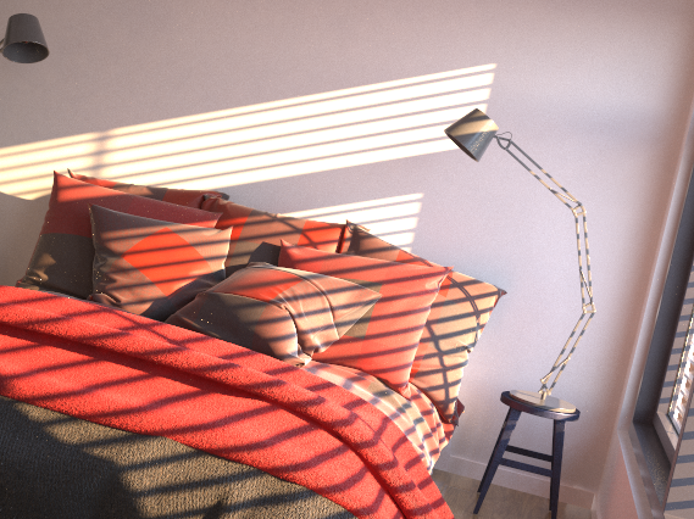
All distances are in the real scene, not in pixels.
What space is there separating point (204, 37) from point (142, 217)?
108cm

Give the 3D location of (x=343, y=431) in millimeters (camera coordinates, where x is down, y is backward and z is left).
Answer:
(479, -2997, 10)

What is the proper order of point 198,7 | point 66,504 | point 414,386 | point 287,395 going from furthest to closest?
point 198,7 → point 414,386 → point 287,395 → point 66,504

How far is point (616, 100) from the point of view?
4.76m

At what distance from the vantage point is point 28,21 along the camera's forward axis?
464 centimetres

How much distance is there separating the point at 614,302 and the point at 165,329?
2210mm

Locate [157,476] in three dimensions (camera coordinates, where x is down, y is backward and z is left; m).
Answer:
(0.56, -2.80, 0.49)

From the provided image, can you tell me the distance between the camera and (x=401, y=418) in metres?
3.88

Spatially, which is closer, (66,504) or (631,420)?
(66,504)

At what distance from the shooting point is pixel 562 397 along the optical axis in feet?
15.9

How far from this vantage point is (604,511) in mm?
4332

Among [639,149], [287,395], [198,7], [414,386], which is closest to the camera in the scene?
[287,395]

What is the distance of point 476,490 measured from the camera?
15.6 ft

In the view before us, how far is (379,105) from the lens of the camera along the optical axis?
4974 mm

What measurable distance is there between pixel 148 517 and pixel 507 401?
2.02 meters

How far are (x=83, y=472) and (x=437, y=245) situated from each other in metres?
2.49

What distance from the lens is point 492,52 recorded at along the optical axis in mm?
4864

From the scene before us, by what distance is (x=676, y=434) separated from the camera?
4.03 metres

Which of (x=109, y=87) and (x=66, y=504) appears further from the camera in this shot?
(x=109, y=87)

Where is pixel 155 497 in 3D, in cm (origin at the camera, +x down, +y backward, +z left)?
(61, -277, 49)

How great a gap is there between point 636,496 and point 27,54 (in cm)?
313

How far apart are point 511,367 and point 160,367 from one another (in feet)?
7.02

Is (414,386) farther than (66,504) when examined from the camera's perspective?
Yes
